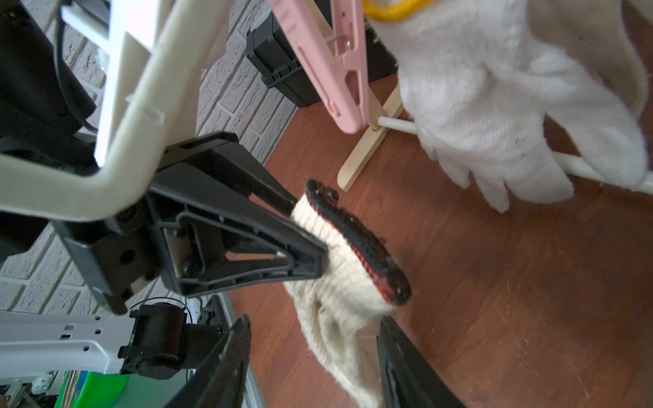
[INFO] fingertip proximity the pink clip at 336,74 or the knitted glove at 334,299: the knitted glove
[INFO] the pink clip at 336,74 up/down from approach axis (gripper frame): up 8.9 cm
